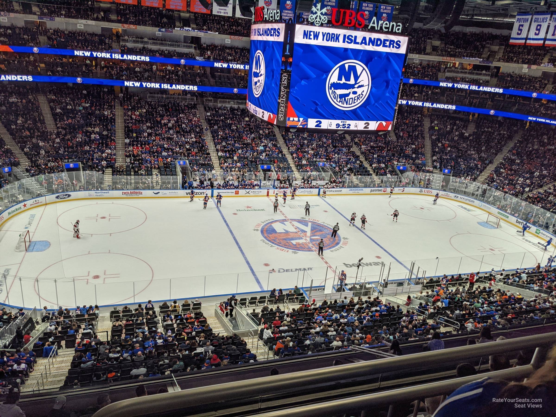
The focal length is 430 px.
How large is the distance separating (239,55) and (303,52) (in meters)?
28.0

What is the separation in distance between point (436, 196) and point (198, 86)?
25.6 m

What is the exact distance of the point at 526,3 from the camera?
120ft

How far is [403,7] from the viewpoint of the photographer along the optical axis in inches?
1084

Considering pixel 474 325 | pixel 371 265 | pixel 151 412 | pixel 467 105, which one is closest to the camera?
pixel 151 412

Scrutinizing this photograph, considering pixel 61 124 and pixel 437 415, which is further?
pixel 61 124

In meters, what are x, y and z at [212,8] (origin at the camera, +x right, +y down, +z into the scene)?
(-6.28, -19.14, 41.44)

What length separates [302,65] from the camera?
21016 mm

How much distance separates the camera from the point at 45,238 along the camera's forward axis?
25.4 m

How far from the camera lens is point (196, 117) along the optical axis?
45031 mm

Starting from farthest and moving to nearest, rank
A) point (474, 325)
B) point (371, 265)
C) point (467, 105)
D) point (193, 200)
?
point (467, 105)
point (193, 200)
point (371, 265)
point (474, 325)

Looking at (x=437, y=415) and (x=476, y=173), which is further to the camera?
(x=476, y=173)

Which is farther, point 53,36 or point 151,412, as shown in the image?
point 53,36

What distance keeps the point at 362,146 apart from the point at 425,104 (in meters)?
8.75

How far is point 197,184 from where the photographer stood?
36.7 m

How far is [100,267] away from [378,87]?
56.7 ft

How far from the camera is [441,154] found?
48.0m

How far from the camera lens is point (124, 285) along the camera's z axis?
19.3m

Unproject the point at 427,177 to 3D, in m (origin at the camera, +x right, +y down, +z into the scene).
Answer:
(14.80, -3.07, 42.88)

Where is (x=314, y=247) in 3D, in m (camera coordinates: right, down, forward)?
(2.33, 2.46, 27.58)

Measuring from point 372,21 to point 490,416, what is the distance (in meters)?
22.3

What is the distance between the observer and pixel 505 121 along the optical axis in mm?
50375

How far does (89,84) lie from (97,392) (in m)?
47.0
